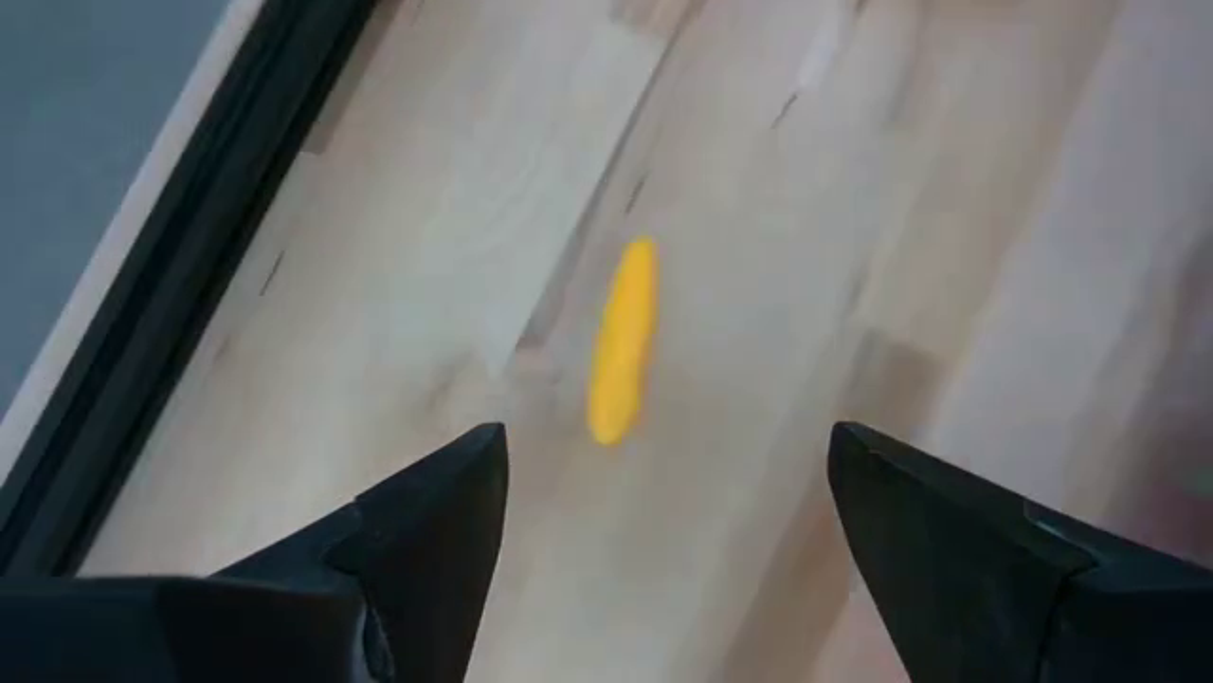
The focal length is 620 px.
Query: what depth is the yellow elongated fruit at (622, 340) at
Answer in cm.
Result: 19.0 cm
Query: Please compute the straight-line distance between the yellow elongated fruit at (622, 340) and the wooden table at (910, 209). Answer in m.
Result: 0.106 m
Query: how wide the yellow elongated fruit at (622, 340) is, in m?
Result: 0.019 m
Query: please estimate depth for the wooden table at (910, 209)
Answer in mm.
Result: 202 mm
